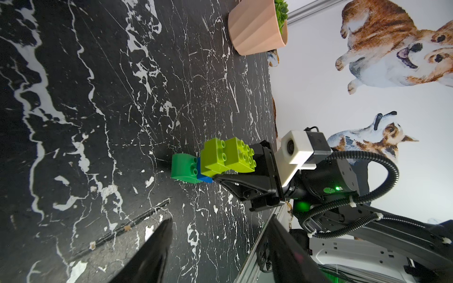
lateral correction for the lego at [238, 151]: right
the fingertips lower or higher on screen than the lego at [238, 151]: lower
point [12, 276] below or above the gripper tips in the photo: below
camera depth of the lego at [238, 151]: 200 millimeters
